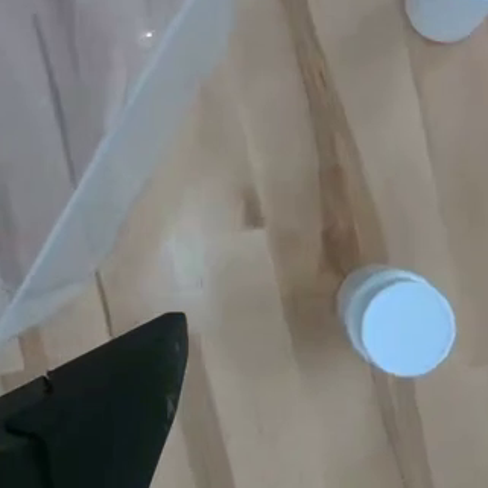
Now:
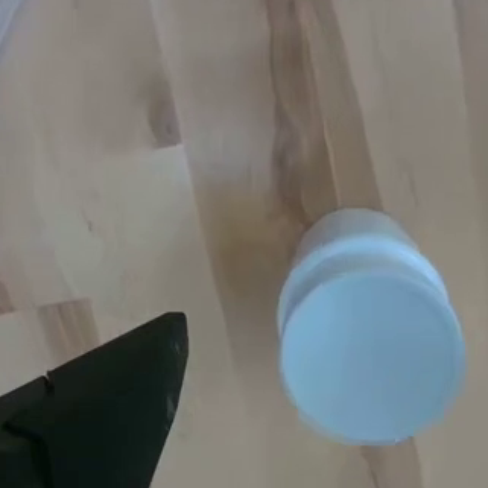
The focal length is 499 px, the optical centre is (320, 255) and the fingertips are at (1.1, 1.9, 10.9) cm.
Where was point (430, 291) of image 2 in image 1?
[439, 295]
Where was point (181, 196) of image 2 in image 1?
[263, 261]
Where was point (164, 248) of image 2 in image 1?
[251, 295]
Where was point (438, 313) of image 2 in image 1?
[444, 311]
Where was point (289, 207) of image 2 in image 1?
[333, 266]
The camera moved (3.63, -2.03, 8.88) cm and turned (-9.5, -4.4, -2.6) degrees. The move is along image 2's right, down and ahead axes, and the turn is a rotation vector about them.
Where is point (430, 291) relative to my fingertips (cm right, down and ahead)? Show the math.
In image 1: (439, 295)
Lens distortion: small
Corrected for the turn = (439, 295) rotated by (9.5, 4.4, 2.6) degrees = (480, 218)
Shift in y = 218 − 291 = -73 px
Pixels from centre = 218 − 255 = -37 px
Depth = (focal length × move down − pixels from centre × move ahead) / shift = (499 × (-2.03) − (-37) × 8.88) / (-73) = (-1012.97 − (-328.56)) / (-73) = -684.41 / (-73) = 9.4 cm
Right of the camera = (x − centre x) × depth / focal length = (430 − 320) × 9.4 / 499 = 2.1 cm
Down from the camera = (y − centre y) × depth / focal length = (291 − 255) × 9.4 / 499 = 0.7 cm
From the fingertips = (right, down, depth) − fingertips = (2.1, 0.7, 9.4) − (1.1, 1.9, 10.9) = (1.0, -1.2, -1.5) cm
Would the fingertips close on that exact spot? maybe
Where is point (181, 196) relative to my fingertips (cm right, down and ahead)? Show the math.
In image 1: (263, 261)
Lens distortion: small
Corrected for the turn = (263, 261) rotated by (9.5, 4.4, 2.6) degrees = (303, 176)
Shift in x = 303 − 181 = 122 px
Pixels from centre = 303 − 320 = -17 px
Depth = (focal length × move right − pixels from centre × move ahead) / shift = (499 × 3.63 − (-17) × 8.88) / 122 = (1811.37 − (-150.96)) / 122 = 1962.33 / 122 = 16.1 cm
Right of the camera = (x − centre x) × depth / focal length = (181 − 320) × 16.1 / 499 = -4.5 cm
Down from the camera = (y − centre y) × depth / focal length = (196 − 255) × 16.1 / 499 = -1.9 cm
From the fingertips = (right, down, depth) − fingertips = (-4.5, -1.9, 16.1) − (1.1, 1.9, 10.9) = (-5.6, -3.8, 5.2) cm
Would the fingertips close on that exact spot? no
